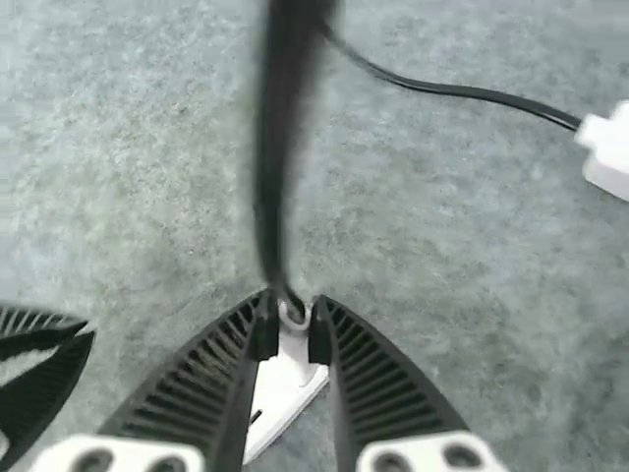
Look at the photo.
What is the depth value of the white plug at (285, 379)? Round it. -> 16cm.
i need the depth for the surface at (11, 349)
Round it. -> 15cm.
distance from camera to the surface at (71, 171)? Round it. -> 24cm.
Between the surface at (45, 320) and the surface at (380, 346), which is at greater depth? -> The surface at (45, 320).
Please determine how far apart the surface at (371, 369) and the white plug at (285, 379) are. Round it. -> 7cm.
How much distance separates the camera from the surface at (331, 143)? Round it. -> 20cm.
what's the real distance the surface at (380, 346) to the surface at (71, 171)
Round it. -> 21cm.
